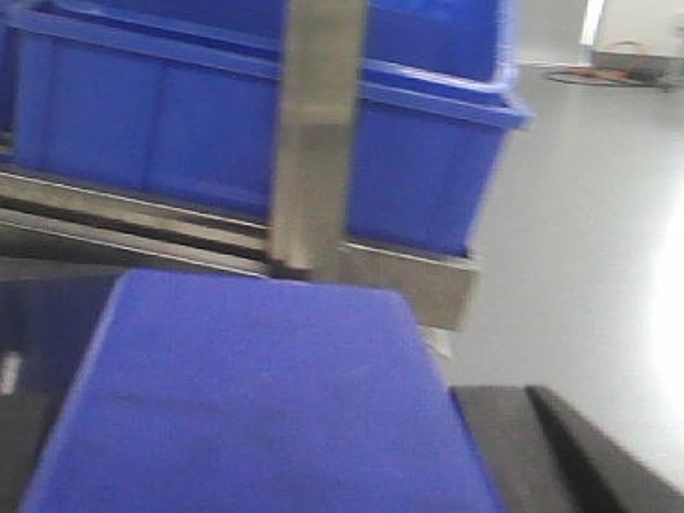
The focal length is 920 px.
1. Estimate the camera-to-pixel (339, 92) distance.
around 68.4 cm
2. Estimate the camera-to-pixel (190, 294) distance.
around 11.7 cm
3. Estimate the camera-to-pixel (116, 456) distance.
around 8.4 cm
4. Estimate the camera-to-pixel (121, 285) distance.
around 11.8 cm
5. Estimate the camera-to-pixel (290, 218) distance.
around 74.2 cm
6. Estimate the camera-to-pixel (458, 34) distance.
around 106.0 cm
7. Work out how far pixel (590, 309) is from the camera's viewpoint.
around 249.7 cm
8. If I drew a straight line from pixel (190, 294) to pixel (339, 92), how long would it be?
around 58.3 cm
